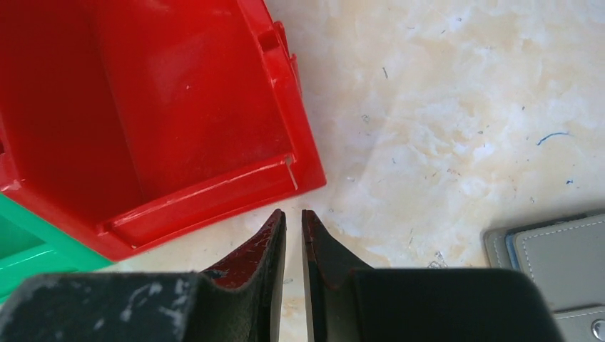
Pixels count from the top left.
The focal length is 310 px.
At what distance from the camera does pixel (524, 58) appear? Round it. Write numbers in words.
Eighteen centimetres
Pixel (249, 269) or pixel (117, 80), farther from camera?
Pixel (117, 80)
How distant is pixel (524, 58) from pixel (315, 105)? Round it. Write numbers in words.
Thirteen centimetres
